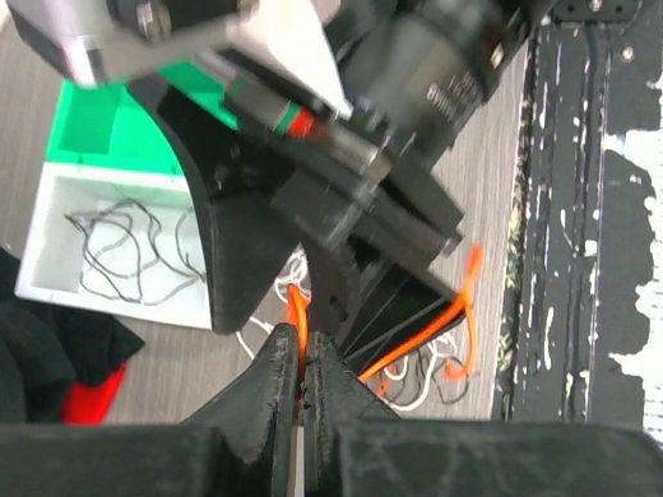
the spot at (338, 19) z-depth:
0.170 meters.
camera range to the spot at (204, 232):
0.212 meters.
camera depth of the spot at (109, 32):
0.101 meters.
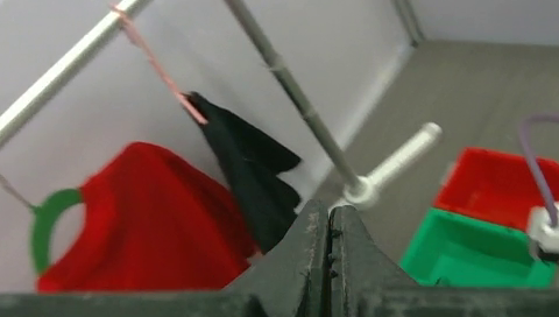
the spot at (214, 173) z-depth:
0.859 meters.
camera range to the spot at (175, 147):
0.812 meters.
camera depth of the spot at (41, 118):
0.683 meters.
